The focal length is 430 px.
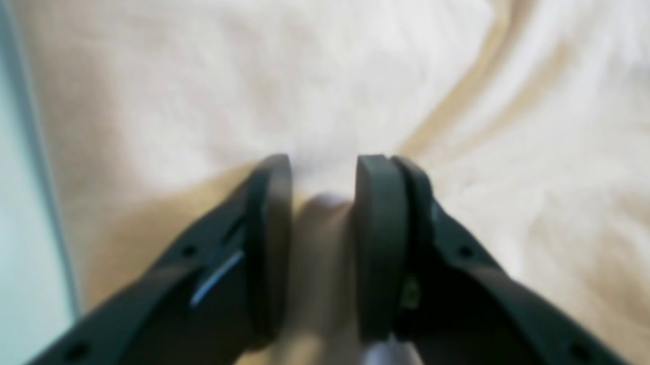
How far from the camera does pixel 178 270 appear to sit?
0.075 meters

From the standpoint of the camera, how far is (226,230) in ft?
0.288

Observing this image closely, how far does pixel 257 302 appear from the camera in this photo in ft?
0.307

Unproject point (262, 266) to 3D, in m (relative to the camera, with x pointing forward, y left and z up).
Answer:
(0.090, 0.013, -0.018)

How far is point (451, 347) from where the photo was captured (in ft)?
0.261

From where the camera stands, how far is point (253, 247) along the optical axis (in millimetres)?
88

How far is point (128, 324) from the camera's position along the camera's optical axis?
62 millimetres

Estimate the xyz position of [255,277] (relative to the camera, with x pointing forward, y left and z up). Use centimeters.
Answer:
(9.0, 1.5, -2.0)

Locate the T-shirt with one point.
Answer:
[308, 64]

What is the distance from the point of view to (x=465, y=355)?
2.95 inches

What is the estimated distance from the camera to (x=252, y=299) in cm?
9.3
